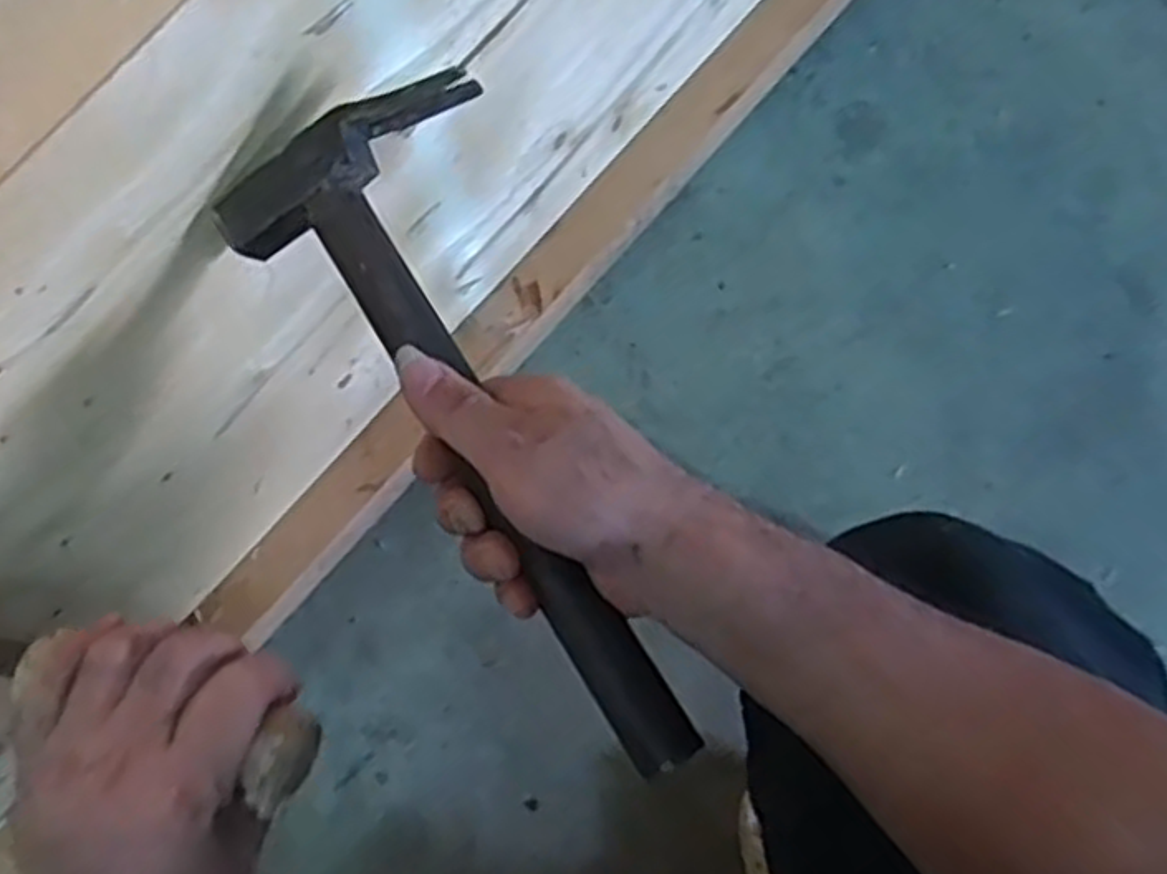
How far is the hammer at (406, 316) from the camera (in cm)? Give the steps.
Opposite edges: (410, 83), (643, 776)
Actual size parallel to the image plane ≈ 29.2 cm
Size in pixels = √((643 - 410)² + (776 - 83)²) = 731 px
Focal length ≈ 1070 px
Distance = focal length · actual size / size in pixels = 1070 · 29.2 / 731 = 42.7 cm
